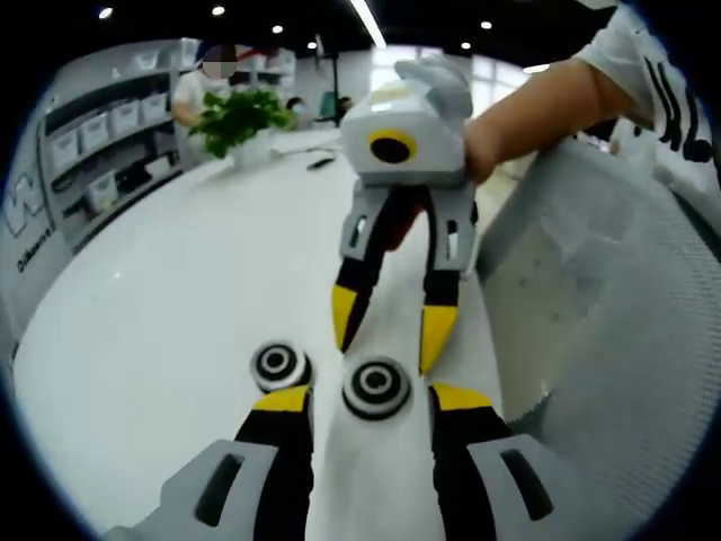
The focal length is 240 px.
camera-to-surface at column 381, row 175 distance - 0.150 m
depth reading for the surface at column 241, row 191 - 0.496 m
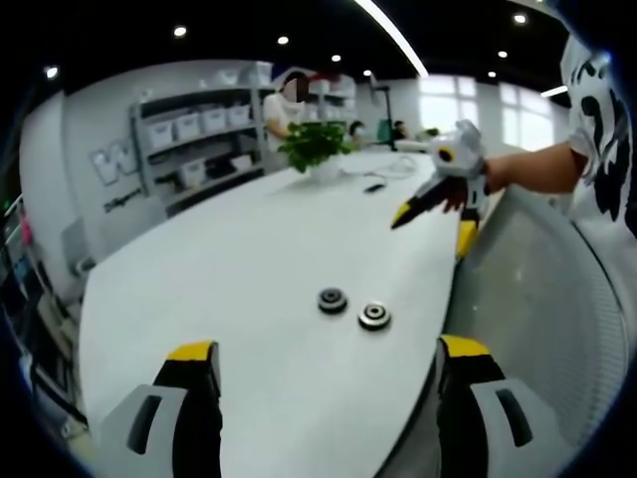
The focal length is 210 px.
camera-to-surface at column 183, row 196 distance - 1.801 m
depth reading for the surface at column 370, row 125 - 4.212 m
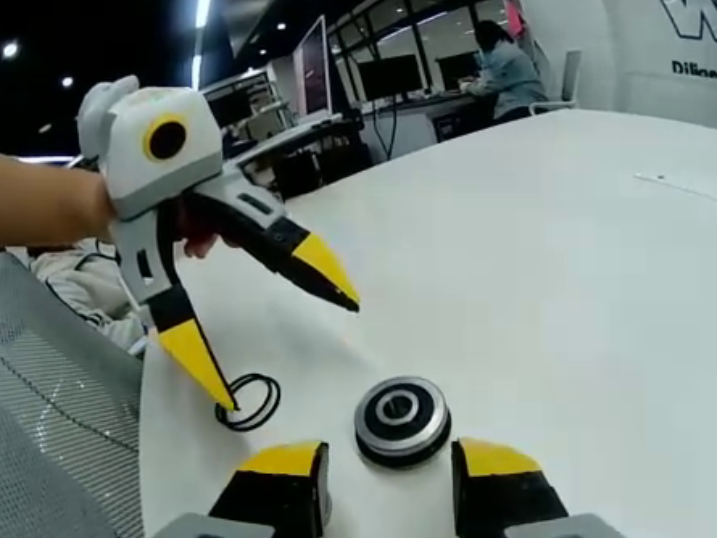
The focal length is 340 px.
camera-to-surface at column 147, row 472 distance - 0.156 m
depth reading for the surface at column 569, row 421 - 0.119 m
